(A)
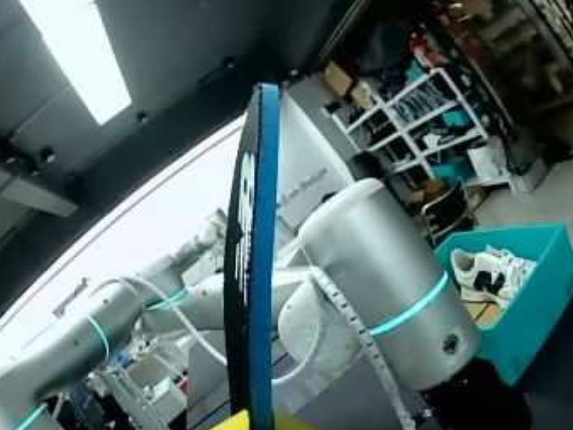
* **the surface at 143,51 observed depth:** 338 centimeters
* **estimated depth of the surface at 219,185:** 501 centimeters
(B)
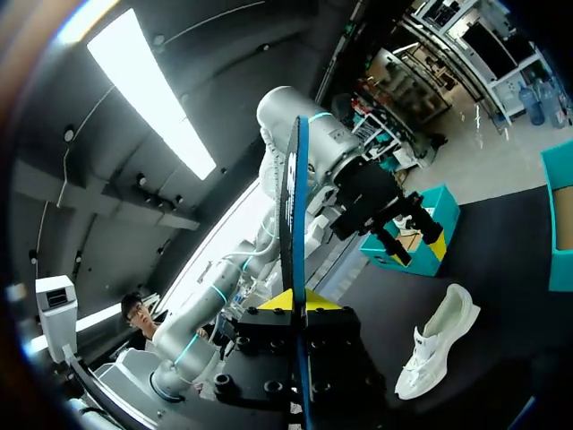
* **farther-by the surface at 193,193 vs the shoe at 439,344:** 384 centimeters
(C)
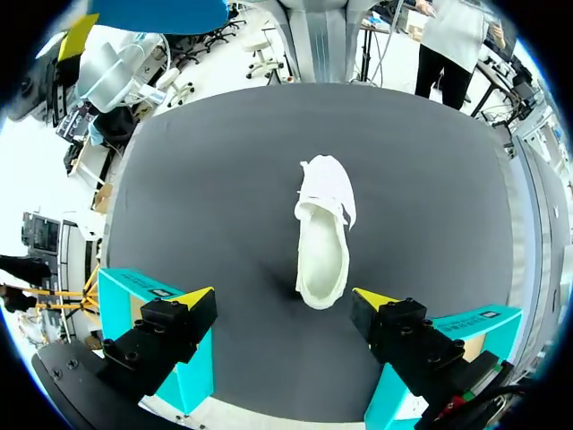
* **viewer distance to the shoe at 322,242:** 29 centimeters
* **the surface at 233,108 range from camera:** 51 centimeters
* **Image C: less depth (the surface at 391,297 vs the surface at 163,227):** the surface at 391,297
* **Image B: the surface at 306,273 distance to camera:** 174 centimeters
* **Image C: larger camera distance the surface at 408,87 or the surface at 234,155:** the surface at 408,87
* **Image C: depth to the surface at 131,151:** 61 centimeters
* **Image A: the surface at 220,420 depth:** 114 centimeters
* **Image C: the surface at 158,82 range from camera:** 142 centimeters
